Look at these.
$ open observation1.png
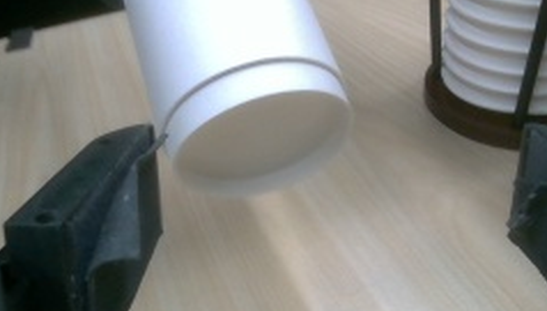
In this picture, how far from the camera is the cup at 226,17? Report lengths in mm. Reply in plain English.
About 136 millimetres.
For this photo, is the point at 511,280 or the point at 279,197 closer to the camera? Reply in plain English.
Should be the point at 511,280.
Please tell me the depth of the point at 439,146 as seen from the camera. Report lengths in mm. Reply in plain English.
Depth: 274 millimetres.
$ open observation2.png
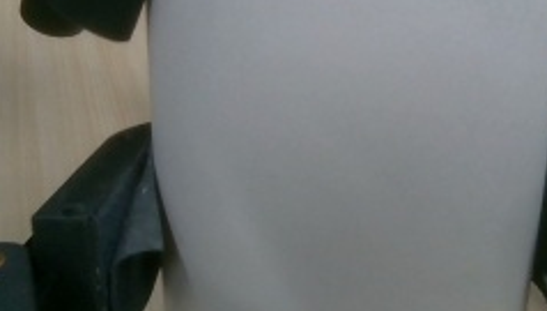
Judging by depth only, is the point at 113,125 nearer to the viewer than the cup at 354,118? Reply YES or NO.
NO
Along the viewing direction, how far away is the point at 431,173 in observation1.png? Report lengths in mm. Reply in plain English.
It's 258 millimetres away.
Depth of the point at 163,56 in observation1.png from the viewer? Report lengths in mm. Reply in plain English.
It's roughly 142 millimetres from the lens.
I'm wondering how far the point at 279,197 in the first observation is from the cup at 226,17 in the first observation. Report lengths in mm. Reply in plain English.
Roughly 135 millimetres in a straight line.
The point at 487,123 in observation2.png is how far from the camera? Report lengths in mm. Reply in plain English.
About 64 millimetres from the camera.
